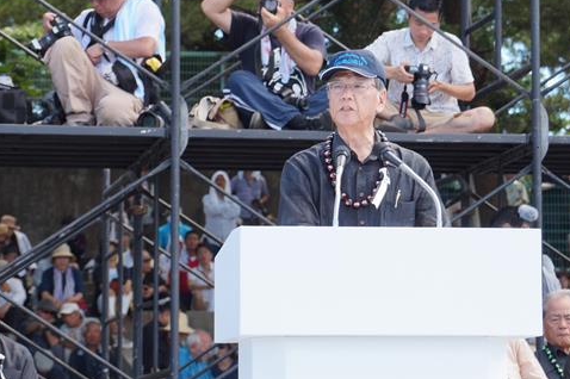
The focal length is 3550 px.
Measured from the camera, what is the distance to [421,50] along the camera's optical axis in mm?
21901

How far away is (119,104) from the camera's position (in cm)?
1966

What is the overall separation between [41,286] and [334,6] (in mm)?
3616

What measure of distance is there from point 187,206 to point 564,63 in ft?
13.6

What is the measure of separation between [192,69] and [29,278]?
3.37 meters

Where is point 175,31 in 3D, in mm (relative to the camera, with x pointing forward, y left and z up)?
(20009, 615, 890)

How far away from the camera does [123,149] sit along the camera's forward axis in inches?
812

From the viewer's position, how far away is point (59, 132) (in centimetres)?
1925

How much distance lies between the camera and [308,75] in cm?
2078

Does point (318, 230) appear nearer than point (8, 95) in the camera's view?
Yes

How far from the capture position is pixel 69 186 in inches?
1434

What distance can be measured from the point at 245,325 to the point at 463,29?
13900 millimetres

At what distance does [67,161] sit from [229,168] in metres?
1.42

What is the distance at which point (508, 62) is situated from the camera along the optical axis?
35.4 metres

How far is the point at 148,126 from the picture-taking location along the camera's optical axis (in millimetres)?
19799

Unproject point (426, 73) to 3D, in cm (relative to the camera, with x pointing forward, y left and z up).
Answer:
(2076, -83, 68)

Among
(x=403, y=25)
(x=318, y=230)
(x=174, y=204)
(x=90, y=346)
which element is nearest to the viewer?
(x=318, y=230)

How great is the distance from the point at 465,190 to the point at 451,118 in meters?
1.63

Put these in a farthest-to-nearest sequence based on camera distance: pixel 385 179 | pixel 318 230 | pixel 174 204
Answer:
pixel 174 204, pixel 385 179, pixel 318 230

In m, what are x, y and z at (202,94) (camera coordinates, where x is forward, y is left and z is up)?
(32.98, 0.77, 0.88)

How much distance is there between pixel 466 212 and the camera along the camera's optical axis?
68.1 feet

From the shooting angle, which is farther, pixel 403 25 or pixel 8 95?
pixel 403 25
